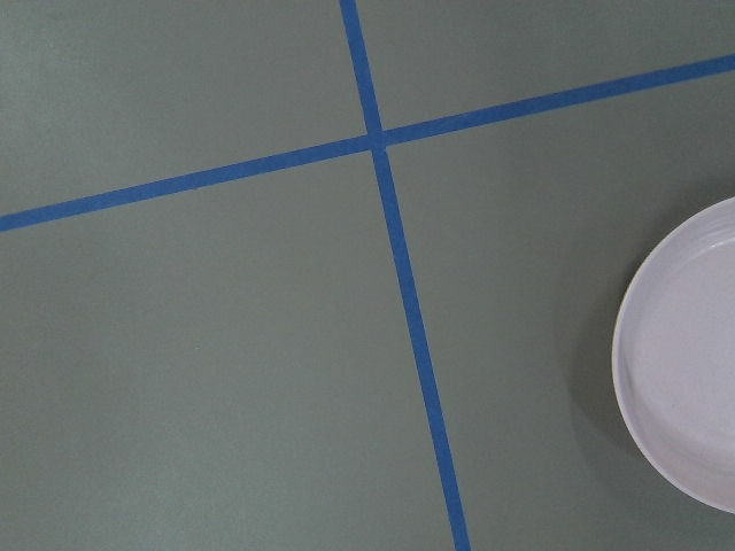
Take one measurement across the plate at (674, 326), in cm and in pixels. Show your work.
Real size ≈ 15.2 cm
Edges: (673, 231), (673, 483)
Size in pixels = 483 - 231 = 252 px
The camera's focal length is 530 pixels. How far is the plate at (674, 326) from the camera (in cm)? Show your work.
Depth = focal length × real size / size in pixels = 530 × 15.2 / 252 = 32.0 cm
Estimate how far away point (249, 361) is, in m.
0.352
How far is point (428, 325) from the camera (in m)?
0.349
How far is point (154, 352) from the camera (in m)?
0.353
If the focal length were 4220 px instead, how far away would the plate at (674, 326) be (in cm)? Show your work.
Depth = focal length × real size / size in pixels = 4220 × 15.2 / 252 = 254.5 cm
